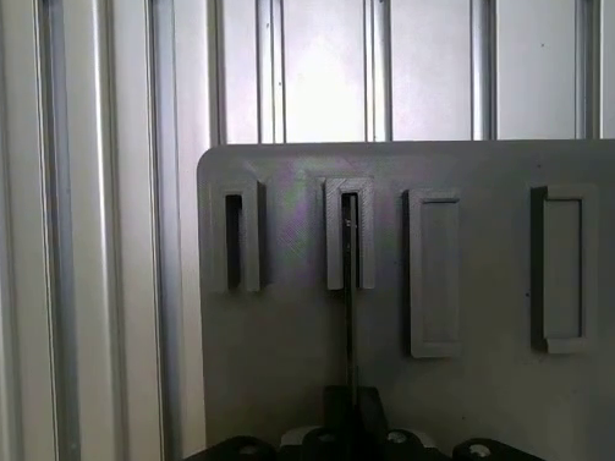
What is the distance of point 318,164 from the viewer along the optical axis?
0.172 metres

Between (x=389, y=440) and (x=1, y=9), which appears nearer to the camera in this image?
(x=389, y=440)

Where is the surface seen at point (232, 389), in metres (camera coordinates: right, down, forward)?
(-0.027, 0.057, 0.171)

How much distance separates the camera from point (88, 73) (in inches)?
7.09

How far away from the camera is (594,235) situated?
166 millimetres

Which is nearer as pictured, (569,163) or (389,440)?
(389,440)

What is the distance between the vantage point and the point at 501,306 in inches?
6.76

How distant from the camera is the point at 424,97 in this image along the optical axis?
180mm

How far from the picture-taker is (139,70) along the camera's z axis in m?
0.181

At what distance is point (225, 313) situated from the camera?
172mm

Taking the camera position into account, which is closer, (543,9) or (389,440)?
(389,440)

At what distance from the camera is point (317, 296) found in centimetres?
17.2

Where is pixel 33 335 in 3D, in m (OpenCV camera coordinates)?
(-0.102, 0.039, 0.178)

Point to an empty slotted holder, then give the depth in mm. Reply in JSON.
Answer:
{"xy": [241, 239], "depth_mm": 158}

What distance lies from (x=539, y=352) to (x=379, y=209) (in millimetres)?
79

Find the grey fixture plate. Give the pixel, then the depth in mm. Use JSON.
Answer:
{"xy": [487, 407], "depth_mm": 172}

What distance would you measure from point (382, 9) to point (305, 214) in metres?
0.084

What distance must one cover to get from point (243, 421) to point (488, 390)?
0.295 feet

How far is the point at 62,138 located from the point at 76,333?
0.073 meters
